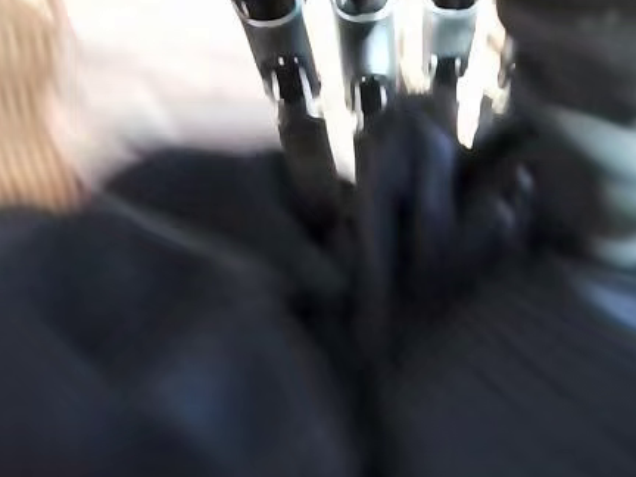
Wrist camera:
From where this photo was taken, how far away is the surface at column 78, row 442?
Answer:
110 mm
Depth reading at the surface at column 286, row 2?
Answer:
115 mm
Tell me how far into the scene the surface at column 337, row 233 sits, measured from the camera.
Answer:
135 mm
